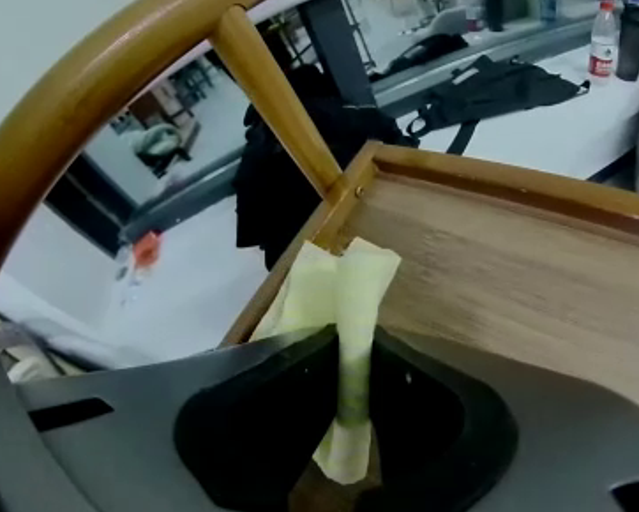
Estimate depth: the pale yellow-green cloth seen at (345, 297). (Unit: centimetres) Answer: 10.4 cm
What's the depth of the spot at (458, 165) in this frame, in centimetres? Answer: 11.5 cm
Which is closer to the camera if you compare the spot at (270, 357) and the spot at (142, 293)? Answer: The spot at (270, 357)
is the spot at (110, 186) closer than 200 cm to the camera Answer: Yes
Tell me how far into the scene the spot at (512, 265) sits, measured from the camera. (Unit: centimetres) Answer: 9.7 cm
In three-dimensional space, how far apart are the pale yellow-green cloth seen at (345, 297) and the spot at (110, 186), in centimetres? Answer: 110.1 cm
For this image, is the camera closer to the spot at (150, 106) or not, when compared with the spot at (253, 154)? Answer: No
